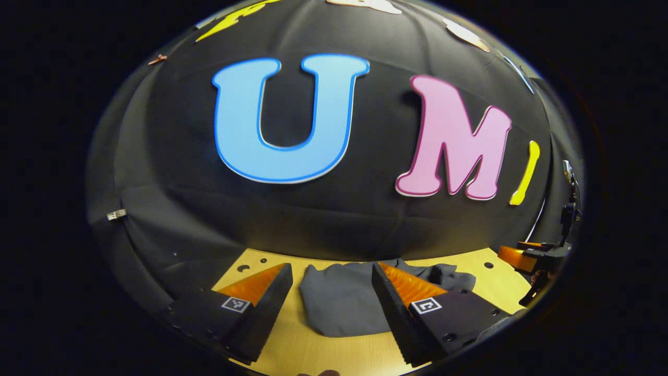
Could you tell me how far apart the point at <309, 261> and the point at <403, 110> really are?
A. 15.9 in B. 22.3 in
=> B. 22.3 in
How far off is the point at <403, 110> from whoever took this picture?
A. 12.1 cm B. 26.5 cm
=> B. 26.5 cm
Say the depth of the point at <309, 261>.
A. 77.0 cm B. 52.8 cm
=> B. 52.8 cm
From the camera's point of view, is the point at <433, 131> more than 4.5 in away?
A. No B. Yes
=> B. Yes
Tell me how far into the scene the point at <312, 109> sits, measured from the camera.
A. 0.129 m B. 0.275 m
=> B. 0.275 m
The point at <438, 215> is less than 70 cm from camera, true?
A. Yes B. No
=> A. Yes
